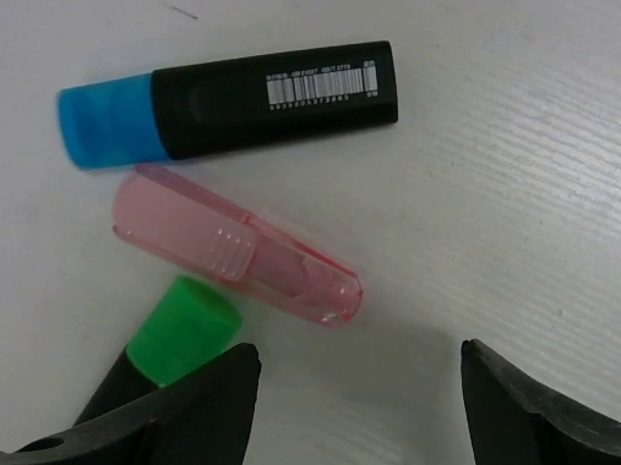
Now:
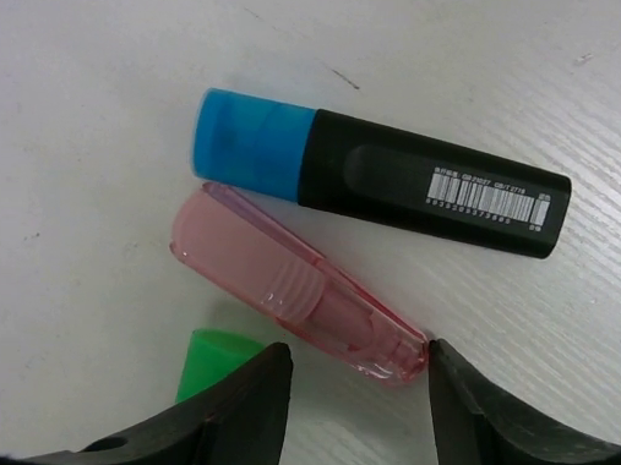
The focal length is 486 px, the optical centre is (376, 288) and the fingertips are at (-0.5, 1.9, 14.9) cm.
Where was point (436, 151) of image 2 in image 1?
[261, 63]
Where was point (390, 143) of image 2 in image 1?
[219, 73]
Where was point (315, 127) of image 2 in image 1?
[154, 88]
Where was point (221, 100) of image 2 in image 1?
[71, 96]
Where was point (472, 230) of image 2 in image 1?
[318, 119]
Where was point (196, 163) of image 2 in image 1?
[74, 158]
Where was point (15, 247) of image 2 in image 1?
out of view
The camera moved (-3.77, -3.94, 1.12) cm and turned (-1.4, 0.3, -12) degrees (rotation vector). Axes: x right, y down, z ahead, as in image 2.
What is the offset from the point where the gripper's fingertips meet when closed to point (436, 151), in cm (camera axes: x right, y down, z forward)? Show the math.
Match in image 1: (261, 63)
Lens distortion: small
Without the rotation = (261, 63) rotated by (1.4, -0.3, 12) degrees = (308, 29)
Parallax in x = 308 − 436 = -128 px
Pixels from centre = 308 − 376 = -68 px
Depth = (focal length × move right − pixels from centre × move ahead) / parallax = (486 × (-3.77) − (-68) × 1.12) / (-128) = (-1832.22 − (-76.16)) / (-128) = -1756.06 / (-128) = 13.7 cm
Right of the camera = (x − centre x) × depth / focal length = (436 − 376) × 13.7 / 486 = 1.7 cm
Down from the camera = (y − centre y) × depth / focal length = (151 − 288) × 13.7 / 486 = -3.9 cm
From the fingertips = (right, down, depth) − fingertips = (1.7, -3.9, 13.7) − (-0.5, 1.9, 14.9) = (2.2, -5.8, -1.2) cm
Would closing now pinch that exact spot? no
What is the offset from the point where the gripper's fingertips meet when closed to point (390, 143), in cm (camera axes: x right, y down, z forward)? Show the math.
Match in image 1: (219, 73)
Lens distortion: small
Without the rotation = (219, 73) rotated by (1.4, -0.3, 12) degrees = (264, 30)
Parallax in x = 264 − 390 = -126 px
Pixels from centre = 264 − 376 = -112 px
Depth = (focal length × move right − pixels from centre × move ahead) / parallax = (486 × (-3.77) − (-112) × 1.12) / (-126) = (-1832.22 − (-125.44)) / (-126) = -1706.78 / (-126) = 13.5 cm
Right of the camera = (x − centre x) × depth / focal length = (390 − 376) × 13.5 / 486 = 0.4 cm
Down from the camera = (y − centre y) × depth / focal length = (143 − 288) × 13.5 / 486 = -4.0 cm
From the fingertips = (right, down, depth) − fingertips = (0.4, -4.0, 13.5) − (-0.5, 1.9, 14.9) = (0.9, -5.9, -1.4) cm
Would closing now pinch that exact spot? no
